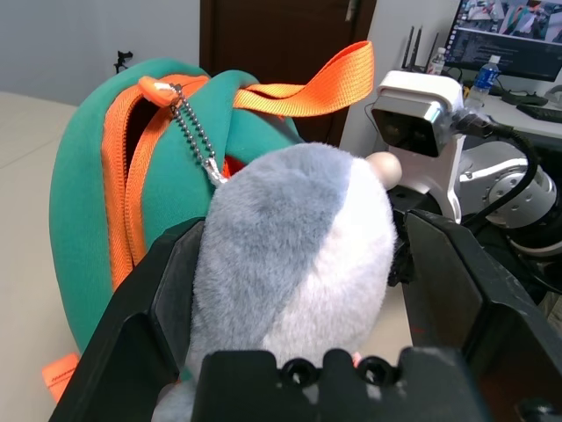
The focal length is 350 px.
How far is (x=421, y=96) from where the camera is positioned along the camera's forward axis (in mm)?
202

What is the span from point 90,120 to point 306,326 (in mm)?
125

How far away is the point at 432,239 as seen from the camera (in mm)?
100

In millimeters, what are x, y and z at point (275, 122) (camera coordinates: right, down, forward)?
(-4, -45, 173)

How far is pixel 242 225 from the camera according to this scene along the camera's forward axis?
10.3cm

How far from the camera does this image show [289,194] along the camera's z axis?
0.325 feet

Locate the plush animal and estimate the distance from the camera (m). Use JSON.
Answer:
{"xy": [290, 245], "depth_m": 0.097}

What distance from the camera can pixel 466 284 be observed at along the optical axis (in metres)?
0.08

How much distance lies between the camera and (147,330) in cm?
7.9

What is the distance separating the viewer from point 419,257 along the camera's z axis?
108mm

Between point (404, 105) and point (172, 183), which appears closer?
point (172, 183)

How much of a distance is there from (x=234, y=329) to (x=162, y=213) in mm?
59

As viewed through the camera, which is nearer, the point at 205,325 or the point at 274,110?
the point at 205,325

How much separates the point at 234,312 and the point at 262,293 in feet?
0.03

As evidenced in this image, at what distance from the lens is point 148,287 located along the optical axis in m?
0.08

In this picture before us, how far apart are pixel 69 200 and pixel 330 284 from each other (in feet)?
0.39

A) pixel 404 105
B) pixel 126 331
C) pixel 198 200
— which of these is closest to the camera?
pixel 126 331

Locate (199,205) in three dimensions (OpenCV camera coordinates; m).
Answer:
(-0.032, -0.003, 0.135)
